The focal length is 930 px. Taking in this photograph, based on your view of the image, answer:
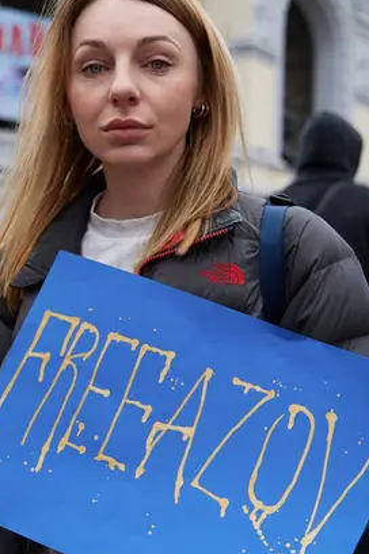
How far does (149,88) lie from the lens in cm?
135

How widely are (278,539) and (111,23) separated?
0.76 metres

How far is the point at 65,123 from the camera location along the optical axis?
1.52 m

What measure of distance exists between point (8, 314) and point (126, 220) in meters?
0.24

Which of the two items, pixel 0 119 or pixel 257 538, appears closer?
pixel 257 538

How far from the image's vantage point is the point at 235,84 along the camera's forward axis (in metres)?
1.46

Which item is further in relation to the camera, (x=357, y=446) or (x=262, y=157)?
(x=262, y=157)

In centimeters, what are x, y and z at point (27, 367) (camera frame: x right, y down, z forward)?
(-23, 13, 135)

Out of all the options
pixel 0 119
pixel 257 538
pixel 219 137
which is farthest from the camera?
pixel 0 119

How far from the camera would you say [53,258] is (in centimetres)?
143

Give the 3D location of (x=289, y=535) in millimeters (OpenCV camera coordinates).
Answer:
(137, 338, 1214)

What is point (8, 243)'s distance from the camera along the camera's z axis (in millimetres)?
1487

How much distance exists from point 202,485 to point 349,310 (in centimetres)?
32

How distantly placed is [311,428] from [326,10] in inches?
972

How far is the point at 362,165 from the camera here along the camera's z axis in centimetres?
2574

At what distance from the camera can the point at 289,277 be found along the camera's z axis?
1.35 meters

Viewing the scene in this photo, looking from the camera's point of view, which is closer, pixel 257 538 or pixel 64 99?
pixel 257 538

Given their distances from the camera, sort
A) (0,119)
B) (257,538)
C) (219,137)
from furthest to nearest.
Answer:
(0,119), (219,137), (257,538)

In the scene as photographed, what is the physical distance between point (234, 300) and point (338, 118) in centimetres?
198

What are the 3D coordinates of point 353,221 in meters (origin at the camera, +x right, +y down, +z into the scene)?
(0.55, -0.18, 3.03)

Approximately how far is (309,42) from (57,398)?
25.4m

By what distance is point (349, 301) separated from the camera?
1.34 meters

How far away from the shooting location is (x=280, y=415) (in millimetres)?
1266
